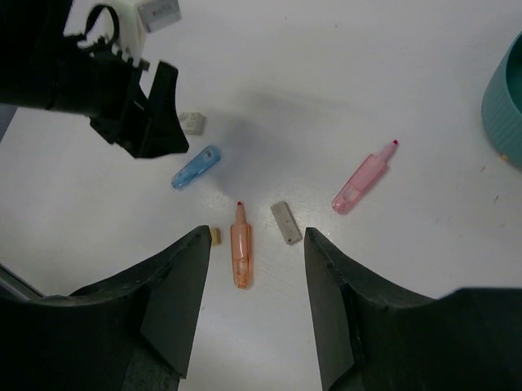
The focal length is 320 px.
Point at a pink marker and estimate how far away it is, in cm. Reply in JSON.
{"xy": [370, 171], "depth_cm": 39.0}
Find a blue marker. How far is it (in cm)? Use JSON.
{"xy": [209, 156], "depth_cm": 46.4}
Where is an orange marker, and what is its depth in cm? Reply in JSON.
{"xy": [240, 230], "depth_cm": 42.4}
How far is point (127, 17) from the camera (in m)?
0.281
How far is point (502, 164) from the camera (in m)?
0.357
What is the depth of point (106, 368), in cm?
6.2
